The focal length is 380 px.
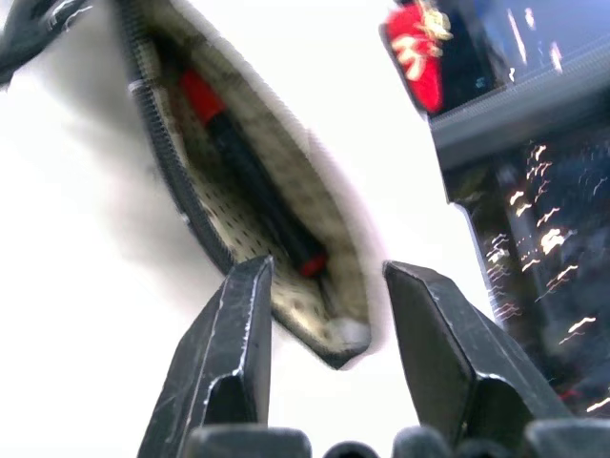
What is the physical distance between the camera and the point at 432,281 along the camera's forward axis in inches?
3.07

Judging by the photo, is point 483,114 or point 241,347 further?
point 483,114

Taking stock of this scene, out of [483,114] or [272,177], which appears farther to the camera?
[483,114]

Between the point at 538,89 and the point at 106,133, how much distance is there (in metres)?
1.038

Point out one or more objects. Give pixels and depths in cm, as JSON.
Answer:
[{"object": "red marker", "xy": [246, 181], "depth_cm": 19.7}]

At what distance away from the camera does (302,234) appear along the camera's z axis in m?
0.200

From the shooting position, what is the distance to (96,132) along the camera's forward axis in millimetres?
173

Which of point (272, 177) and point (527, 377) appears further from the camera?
point (272, 177)

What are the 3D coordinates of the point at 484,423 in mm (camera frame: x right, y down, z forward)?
(30, 32, 61)

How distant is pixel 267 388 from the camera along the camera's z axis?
0.247 ft

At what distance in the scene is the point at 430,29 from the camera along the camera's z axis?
22.88 inches

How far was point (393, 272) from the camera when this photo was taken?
0.092m

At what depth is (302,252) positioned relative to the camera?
0.198m

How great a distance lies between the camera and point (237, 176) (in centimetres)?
19.6

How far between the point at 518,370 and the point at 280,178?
148 millimetres

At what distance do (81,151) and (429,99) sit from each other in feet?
1.922

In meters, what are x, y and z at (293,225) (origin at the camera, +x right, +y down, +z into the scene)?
(-0.004, -0.002, 0.201)
